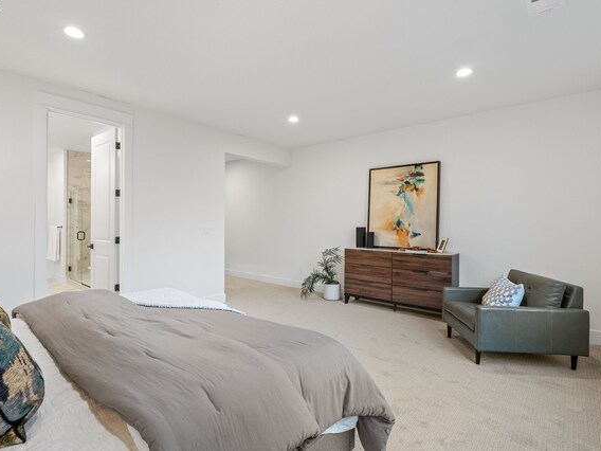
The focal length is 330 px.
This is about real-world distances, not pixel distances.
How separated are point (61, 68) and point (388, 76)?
3.10 metres

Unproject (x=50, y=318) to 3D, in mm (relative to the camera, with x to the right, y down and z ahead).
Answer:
(-1386, 512, 1765)

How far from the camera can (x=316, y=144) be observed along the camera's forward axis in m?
6.01

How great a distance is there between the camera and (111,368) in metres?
1.17

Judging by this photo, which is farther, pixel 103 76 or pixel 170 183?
pixel 170 183

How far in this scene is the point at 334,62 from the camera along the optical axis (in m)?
2.93

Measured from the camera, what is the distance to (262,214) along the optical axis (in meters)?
6.89

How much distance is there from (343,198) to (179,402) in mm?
4919

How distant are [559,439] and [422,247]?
2.96 meters

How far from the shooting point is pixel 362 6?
7.12 ft

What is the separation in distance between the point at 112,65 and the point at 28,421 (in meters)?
2.99

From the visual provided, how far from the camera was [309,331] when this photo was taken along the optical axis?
5.81 feet

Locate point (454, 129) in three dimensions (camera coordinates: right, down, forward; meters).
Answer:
(2.11, -1.32, 4.55)

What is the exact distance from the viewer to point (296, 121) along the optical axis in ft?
15.2

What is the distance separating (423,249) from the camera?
15.2 ft

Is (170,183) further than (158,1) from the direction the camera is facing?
Yes

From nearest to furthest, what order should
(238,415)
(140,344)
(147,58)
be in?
(238,415), (140,344), (147,58)

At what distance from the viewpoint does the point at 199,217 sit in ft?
15.4

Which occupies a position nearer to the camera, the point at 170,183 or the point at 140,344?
the point at 140,344

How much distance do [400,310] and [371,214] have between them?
5.00 feet

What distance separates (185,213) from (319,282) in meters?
2.59

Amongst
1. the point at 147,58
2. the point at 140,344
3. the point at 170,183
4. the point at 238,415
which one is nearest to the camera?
the point at 238,415

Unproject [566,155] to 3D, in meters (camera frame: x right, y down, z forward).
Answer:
(2.99, -0.79, 3.76)
